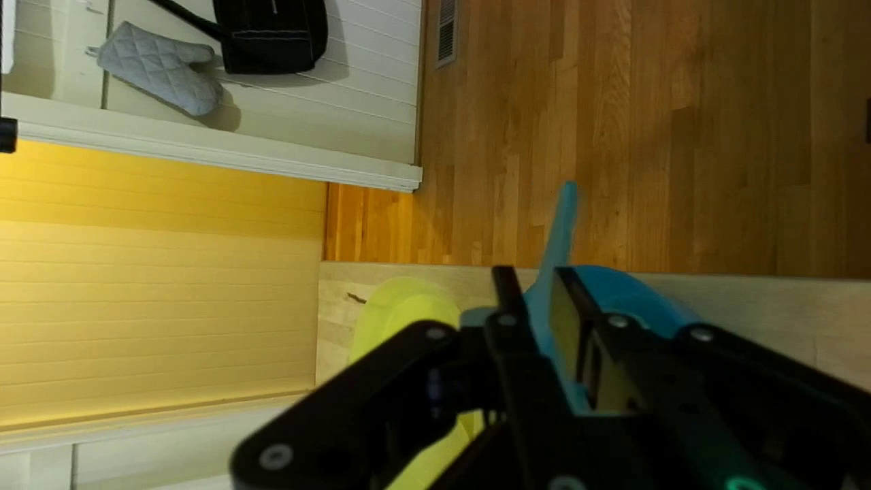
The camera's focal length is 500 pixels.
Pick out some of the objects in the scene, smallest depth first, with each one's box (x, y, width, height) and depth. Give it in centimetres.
gray oven mitt: [97, 21, 126, 95]; 153.5 cm
black bag: [152, 0, 176, 74]; 168.8 cm

